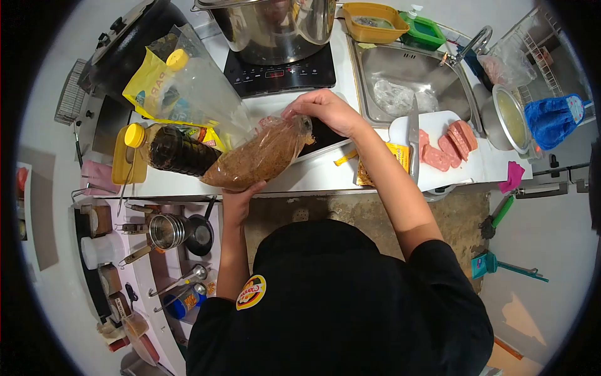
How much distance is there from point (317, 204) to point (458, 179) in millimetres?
969

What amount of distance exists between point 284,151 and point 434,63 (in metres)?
0.674

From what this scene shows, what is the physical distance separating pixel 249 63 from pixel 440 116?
53.6 cm

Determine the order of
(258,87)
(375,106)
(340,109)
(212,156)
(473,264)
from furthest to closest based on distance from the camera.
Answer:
(473,264) → (258,87) → (375,106) → (212,156) → (340,109)

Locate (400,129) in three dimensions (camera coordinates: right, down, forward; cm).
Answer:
(22.7, -13.7, 42.7)

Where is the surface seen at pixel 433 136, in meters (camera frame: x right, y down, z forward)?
(0.336, -0.130, 0.426)

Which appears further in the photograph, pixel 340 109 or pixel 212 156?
pixel 212 156

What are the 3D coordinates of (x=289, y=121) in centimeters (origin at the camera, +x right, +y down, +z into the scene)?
(-3.2, -10.6, 31.3)

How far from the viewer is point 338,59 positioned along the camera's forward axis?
0.462 m

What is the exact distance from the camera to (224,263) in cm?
34.1

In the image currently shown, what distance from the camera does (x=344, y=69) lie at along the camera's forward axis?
1.505 feet

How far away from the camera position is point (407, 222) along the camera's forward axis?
0.948ft

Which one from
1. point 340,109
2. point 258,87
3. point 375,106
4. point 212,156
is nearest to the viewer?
point 340,109

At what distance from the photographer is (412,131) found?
41.6 cm

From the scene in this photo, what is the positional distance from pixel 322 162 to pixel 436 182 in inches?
12.00

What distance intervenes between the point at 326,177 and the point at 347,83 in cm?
26.1

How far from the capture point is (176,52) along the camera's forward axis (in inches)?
7.11

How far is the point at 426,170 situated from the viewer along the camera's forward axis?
1.375 feet

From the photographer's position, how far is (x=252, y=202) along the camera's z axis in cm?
124.9

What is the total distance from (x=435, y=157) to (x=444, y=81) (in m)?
0.397

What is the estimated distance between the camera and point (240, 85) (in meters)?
0.611

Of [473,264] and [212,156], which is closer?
[212,156]
